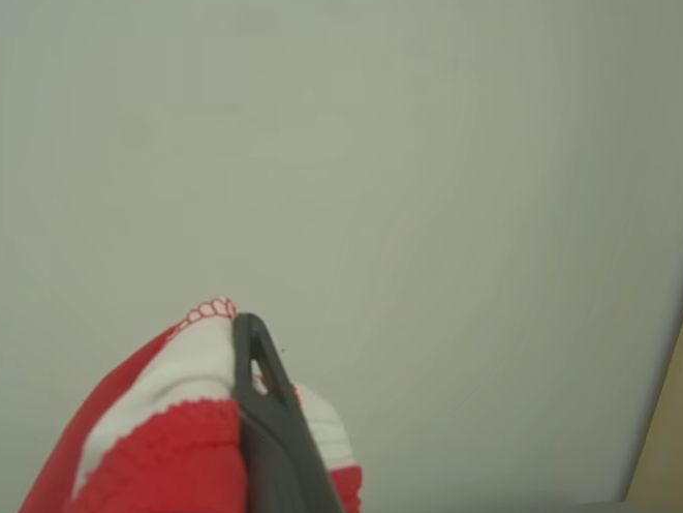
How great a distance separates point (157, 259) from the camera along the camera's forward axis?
53.1cm

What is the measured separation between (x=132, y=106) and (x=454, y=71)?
14.75 inches

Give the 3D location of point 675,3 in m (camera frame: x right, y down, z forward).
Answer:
(0.436, -0.331, 0.762)

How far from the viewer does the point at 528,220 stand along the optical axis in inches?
29.67

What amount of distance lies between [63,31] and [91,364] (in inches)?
13.25

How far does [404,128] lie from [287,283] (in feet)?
0.757

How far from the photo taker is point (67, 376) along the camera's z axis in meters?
0.497

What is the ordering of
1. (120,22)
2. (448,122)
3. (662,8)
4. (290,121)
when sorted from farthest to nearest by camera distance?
(662,8) → (448,122) → (290,121) → (120,22)

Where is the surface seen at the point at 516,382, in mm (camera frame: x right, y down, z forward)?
(265, 194, 800)

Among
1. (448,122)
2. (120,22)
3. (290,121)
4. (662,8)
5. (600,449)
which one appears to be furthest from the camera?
(600,449)

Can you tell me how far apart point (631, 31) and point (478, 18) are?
24.0 centimetres

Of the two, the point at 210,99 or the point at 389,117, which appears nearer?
the point at 210,99

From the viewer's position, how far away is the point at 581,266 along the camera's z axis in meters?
0.812

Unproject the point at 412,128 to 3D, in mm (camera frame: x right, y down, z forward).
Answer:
(82, -151, 642)

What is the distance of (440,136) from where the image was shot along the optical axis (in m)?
0.662

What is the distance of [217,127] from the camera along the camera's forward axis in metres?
0.537

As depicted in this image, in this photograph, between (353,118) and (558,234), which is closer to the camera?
(353,118)

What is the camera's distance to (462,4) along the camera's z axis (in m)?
0.624

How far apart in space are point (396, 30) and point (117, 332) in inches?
17.94

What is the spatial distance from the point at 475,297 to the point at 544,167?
0.641 ft

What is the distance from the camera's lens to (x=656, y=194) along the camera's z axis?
0.851m

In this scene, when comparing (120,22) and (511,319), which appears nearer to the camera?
(120,22)

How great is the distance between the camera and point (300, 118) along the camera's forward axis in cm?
57.6
